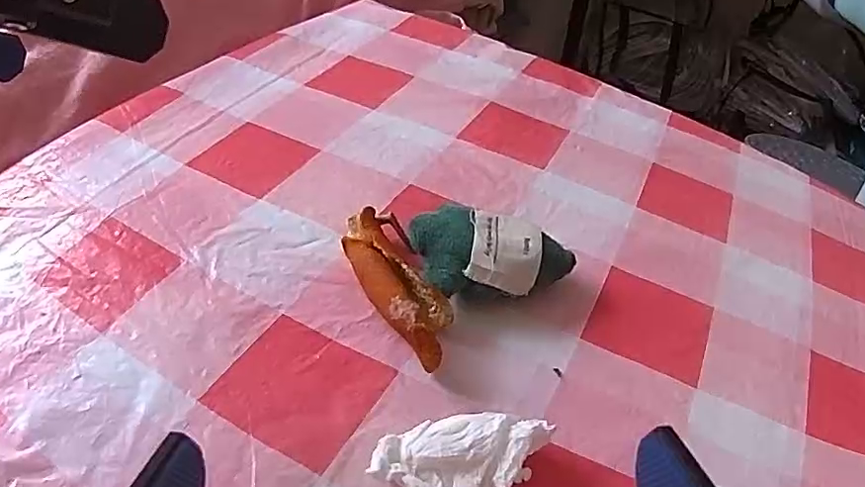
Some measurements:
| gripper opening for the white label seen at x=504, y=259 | 3 centimeters |
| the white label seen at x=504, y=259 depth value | 25 centimeters |
